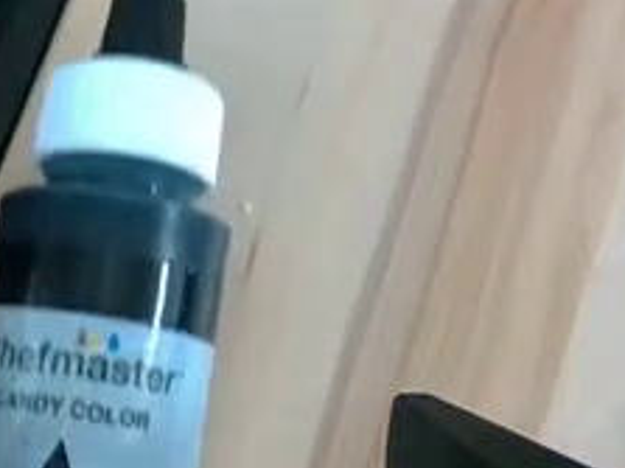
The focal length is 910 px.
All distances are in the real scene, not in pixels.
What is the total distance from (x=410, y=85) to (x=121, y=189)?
0.204 ft

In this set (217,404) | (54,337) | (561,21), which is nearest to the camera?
(54,337)

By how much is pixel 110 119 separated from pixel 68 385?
1.43 inches

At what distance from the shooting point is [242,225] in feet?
0.508

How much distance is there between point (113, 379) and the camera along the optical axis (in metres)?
0.114

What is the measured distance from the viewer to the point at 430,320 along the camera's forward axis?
0.156m

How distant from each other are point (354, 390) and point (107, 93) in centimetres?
6.3

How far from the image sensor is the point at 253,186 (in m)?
0.156

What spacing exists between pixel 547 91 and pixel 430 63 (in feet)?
0.065

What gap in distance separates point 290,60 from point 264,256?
1.35 inches

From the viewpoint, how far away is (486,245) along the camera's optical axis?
160 mm

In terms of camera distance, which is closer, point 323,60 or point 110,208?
point 110,208

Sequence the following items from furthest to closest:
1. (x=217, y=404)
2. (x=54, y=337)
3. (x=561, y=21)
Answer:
(x=561, y=21), (x=217, y=404), (x=54, y=337)

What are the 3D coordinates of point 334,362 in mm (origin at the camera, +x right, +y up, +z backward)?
(3, -21, -152)

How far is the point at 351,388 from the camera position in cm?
15.2

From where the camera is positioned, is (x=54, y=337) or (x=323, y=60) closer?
(x=54, y=337)

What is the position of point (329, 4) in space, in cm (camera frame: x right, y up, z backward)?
(0.2, 3.9, -16.5)

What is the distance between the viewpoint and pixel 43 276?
4.53 inches

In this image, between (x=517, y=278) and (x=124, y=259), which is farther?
(x=517, y=278)

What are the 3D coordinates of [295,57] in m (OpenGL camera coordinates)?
(-0.004, 0.030, -0.162)

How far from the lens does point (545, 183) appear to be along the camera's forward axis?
0.536 ft

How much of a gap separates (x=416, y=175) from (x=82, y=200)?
0.206 feet

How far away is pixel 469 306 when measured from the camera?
0.517 feet
